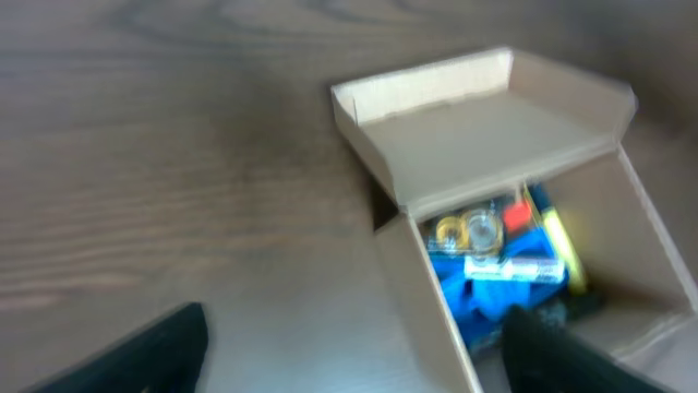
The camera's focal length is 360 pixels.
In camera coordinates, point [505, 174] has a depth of 263 mm.
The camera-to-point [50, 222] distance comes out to 283 mm.
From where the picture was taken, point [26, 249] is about 276 mm away.
